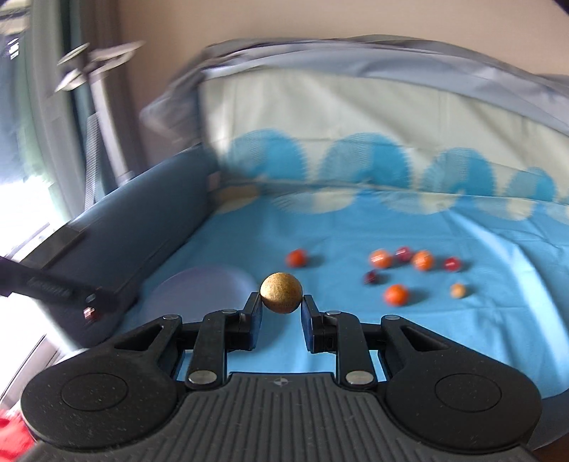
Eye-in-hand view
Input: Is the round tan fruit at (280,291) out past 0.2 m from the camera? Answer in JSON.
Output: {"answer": false}
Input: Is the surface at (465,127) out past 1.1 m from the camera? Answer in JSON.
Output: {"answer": false}
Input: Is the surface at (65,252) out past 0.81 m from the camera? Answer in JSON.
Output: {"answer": false}
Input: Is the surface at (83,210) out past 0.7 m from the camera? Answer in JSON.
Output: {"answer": true}
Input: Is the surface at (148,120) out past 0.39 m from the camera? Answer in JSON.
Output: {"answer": true}
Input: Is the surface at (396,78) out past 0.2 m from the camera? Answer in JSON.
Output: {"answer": true}
